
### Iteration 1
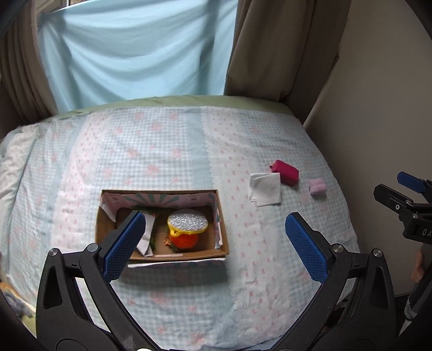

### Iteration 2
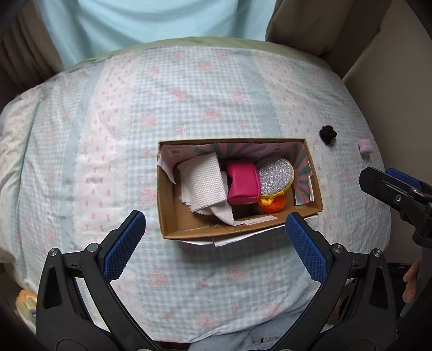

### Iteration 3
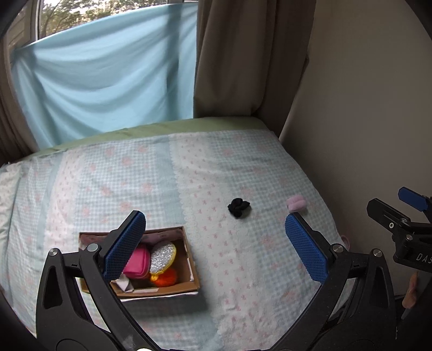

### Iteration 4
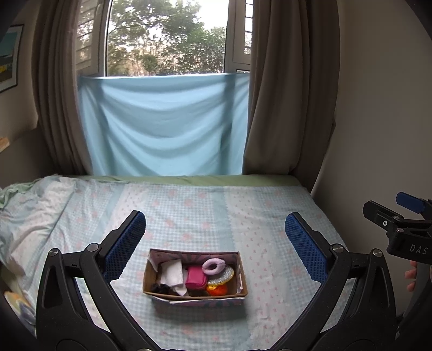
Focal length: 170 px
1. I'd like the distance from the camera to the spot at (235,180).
Depth: 40.6in.
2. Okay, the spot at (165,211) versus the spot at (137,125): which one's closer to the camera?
Pretty sure it's the spot at (165,211).
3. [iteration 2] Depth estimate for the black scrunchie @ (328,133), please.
Estimated at 17.2in.
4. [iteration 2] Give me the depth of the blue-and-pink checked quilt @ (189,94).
Estimated at 17.8in.
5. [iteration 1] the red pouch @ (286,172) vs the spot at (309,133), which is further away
Farther: the spot at (309,133)
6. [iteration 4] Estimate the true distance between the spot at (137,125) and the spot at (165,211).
It's about 25.5in.
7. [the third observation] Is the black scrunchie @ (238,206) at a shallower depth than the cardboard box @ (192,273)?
no
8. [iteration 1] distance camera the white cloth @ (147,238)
That's 14.5in.
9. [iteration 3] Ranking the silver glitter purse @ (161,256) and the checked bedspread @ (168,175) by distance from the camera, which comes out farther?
That would be the checked bedspread.
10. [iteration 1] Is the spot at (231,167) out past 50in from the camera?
no
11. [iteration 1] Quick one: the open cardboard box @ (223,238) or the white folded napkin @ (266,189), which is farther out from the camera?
My answer is the white folded napkin.
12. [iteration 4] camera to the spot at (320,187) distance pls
That's 40.2in.
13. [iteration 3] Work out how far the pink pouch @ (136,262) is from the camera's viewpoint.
It's roughly 13.4in from the lens.
